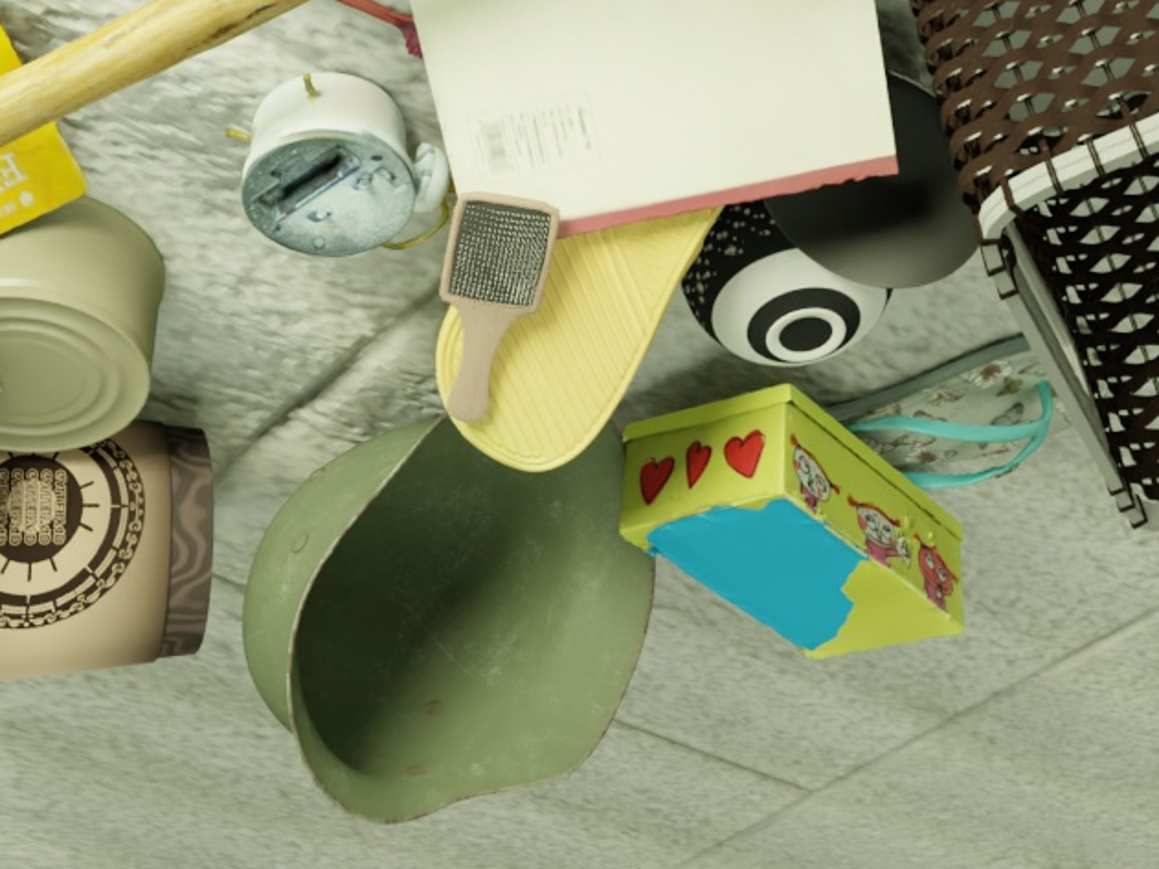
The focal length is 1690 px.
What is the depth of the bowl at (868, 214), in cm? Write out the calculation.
Edge pixels: (792, 243), (936, 99)
Physical size across the view: about 10.2 cm
Size in pixels = sqrt((936 - 792)^2 + (243 - 99)^2) = 204 px
Distance = focal length * physical size / size in pixels = 1690 * 10.2 / 204 = 84.5 cm
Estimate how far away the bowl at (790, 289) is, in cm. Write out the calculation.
Edge pixels: (708, 231), (862, 336)
Physical size across the view: about 10.1 cm
Size in pixels = sqrt((862 - 708)^2 + (336 - 231)^2) = 186 px
Distance = focal length * physical size / size in pixels = 1690 * 10.1 / 186 = 91.8 cm
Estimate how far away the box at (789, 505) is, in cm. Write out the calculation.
Edge pixels: (633, 422), (961, 630)
Physical size across the view: about 23.6 cm
Size in pixels = sqrt((961 - 633)^2 + (630 - 422)^2) = 388 px
Distance = focal length * physical size / size in pixels = 1690 * 23.6 / 388 = 102.8 cm
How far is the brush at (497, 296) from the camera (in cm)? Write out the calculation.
Edge pixels: (510, 199), (465, 423)
Physical size across the view: about 11.1 cm
Size in pixels = sqrt((510 - 465)^2 + (423 - 199)^2) = 228 px
Distance = focal length * physical size / size in pixels = 1690 * 11.1 / 228 = 82.3 cm
